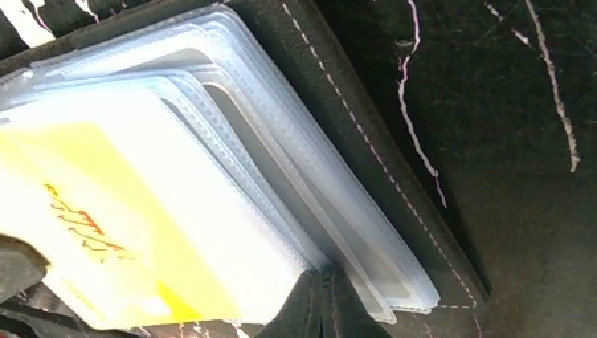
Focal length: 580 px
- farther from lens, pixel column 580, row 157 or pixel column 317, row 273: pixel column 317, row 273
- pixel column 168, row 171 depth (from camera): 13 cm
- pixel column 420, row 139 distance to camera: 11 cm
